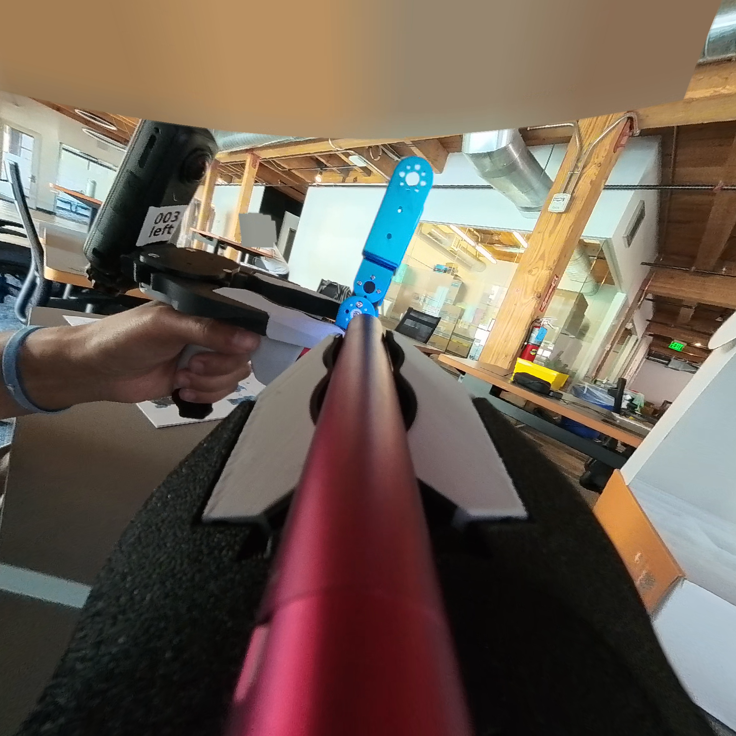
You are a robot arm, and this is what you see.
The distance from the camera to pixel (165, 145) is 17 cm.
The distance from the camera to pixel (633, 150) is 334 cm.
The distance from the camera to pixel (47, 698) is 4 cm.
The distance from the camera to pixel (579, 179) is 235 cm.
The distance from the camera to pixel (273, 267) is 401 cm.
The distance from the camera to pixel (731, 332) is 33 cm.
